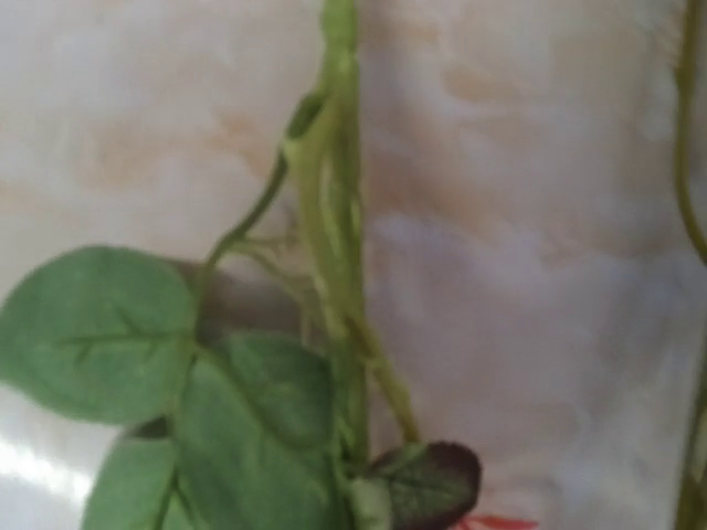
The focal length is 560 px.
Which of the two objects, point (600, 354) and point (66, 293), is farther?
point (600, 354)

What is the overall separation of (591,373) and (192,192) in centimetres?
8.6

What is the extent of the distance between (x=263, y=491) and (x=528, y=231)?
6.4cm

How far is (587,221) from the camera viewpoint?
0.102 metres

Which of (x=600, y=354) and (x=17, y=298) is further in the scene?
(x=600, y=354)

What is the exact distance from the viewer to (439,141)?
95mm

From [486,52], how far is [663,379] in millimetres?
80

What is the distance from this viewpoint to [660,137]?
0.100 m

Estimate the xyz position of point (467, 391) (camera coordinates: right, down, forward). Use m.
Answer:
(0.023, 0.024, 0.106)

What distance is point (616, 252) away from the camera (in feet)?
0.343

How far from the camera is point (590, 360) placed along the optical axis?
0.109 meters

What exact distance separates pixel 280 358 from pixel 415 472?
29mm

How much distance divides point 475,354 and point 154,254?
6.1 centimetres

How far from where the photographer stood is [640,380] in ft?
0.370

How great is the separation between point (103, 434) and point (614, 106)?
0.114 metres

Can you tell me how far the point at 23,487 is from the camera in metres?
0.098

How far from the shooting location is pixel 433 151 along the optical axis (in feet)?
0.311

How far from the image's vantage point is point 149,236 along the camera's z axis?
91 millimetres

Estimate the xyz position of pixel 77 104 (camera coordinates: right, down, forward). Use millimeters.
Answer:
(-44, -26, 85)

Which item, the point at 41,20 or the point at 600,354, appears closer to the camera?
the point at 41,20

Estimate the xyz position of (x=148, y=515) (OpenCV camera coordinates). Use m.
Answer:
(-0.034, 0.043, 0.089)
